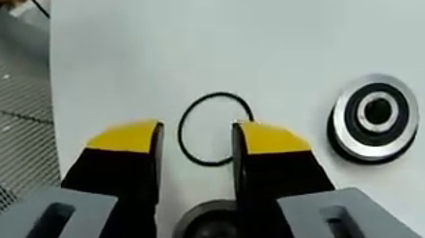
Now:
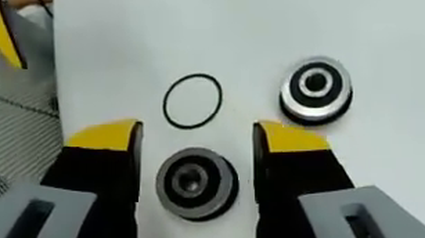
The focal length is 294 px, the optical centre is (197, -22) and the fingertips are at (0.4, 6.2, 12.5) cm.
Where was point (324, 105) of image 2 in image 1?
[385, 143]
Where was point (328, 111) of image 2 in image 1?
[391, 149]
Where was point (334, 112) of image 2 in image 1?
[397, 150]
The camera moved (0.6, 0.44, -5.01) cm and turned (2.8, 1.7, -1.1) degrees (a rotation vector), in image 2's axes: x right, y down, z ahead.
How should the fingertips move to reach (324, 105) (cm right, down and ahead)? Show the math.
In image 1: (385, 143)
Lens distortion: too large to triangulate
Estimated depth ≈ 13.9 cm
Right of the camera ≈ 6.9 cm
Down from the camera ≈ 7.0 cm
Offset = (right, down, depth) - fingertips = (6.9, 7.0, 13.9) - (0.4, 6.2, 12.5) = (6.5, 0.8, 1.4) cm
If I closed now, would that point be between the fingertips? no
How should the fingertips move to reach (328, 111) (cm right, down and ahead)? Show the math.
In image 1: (391, 149)
Lens distortion: too large to triangulate
Estimated depth ≈ 13.6 cm
Right of the camera ≈ 7.1 cm
Down from the camera ≈ 7.2 cm
Offset = (right, down, depth) - fingertips = (7.1, 7.2, 13.6) - (0.4, 6.2, 12.5) = (6.7, 1.0, 1.1) cm
If I closed now, would that point be between the fingertips? no
